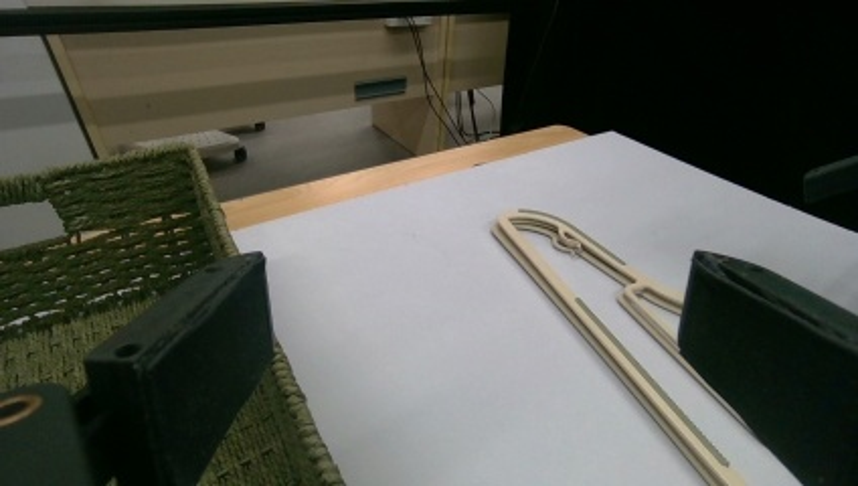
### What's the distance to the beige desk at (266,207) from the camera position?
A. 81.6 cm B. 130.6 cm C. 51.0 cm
C. 51.0 cm

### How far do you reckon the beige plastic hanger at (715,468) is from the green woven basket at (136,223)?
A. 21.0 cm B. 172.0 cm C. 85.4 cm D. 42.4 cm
D. 42.4 cm

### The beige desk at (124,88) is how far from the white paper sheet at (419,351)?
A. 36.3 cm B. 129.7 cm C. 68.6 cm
B. 129.7 cm

